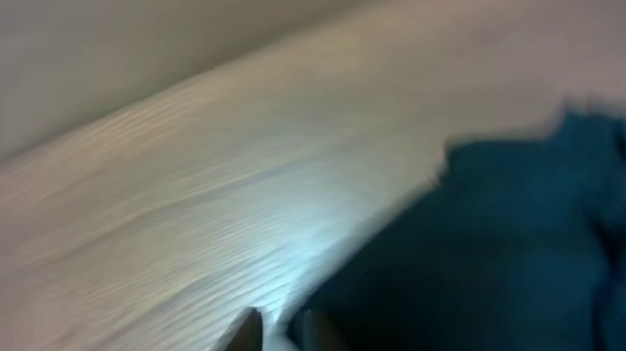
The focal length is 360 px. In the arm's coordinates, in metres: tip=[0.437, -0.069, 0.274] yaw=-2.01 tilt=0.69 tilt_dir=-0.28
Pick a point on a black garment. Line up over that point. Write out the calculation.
Black garment: pixel (478, 305)
Going straight down, the gripper lands at: (316, 298)
Gap right in the image: about 0.155 m
Gap up in the image: about -0.005 m
Image right, in the arm's axes = (cos(yaw), sin(yaw)) = (cos(-2.01), sin(-2.01)) = (-0.425, -0.905)
Image up, in the arm's axes = (-sin(yaw), cos(yaw)) = (0.905, -0.425)
Move = gap right * image right + gap up * image up = 0.155 * (-0.425, -0.905) + (-0.005) * (0.905, -0.425) = (-0.070, -0.138) m
Goal = tip + move = (0.437, -0.069) + (-0.070, -0.138) = (0.367, -0.207) m
Distance to move = sqrt((-0.070)^2 + (-0.138)^2) = 0.155 m
Lined up to begin with (within 0.02 m)? 0.155 >= 0.02, so no
